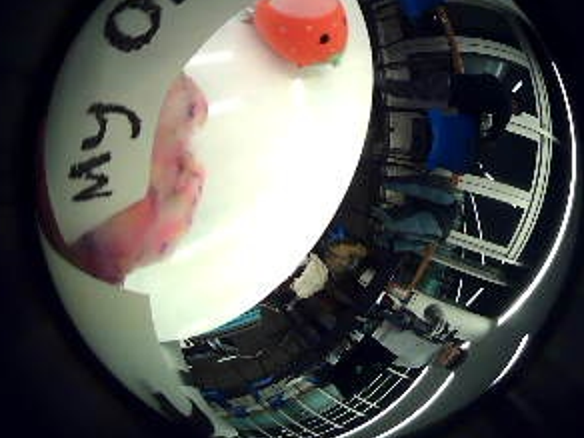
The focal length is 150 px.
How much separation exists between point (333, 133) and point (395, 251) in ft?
4.49

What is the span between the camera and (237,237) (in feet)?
0.70

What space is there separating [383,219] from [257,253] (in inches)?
44.02

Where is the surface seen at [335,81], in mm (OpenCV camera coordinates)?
(72, -236, 181)

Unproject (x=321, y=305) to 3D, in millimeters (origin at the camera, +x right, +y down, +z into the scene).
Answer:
(257, 846, 1378)

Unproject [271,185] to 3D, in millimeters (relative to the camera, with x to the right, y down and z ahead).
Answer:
(-30, -47, 209)

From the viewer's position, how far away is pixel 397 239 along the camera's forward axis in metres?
1.20

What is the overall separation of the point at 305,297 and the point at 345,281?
51.3cm

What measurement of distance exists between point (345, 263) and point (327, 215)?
2.865ft

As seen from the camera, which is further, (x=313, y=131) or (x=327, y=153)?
(x=327, y=153)

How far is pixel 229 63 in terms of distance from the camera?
4.09 inches

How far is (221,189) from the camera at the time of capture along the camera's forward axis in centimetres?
17.4

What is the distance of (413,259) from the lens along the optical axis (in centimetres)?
244.3

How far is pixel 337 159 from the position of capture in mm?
258

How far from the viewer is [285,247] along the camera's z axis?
0.900 ft

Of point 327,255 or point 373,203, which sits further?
point 373,203

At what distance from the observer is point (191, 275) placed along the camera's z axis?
0.20 meters

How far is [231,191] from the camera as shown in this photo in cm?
18.2

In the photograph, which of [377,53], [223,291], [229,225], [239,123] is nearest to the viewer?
[239,123]

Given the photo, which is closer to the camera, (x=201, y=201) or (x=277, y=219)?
(x=201, y=201)

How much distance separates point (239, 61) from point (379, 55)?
2395 mm

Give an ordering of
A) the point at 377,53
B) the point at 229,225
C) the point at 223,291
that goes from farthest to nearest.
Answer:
1. the point at 377,53
2. the point at 223,291
3. the point at 229,225

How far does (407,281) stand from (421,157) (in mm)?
2414
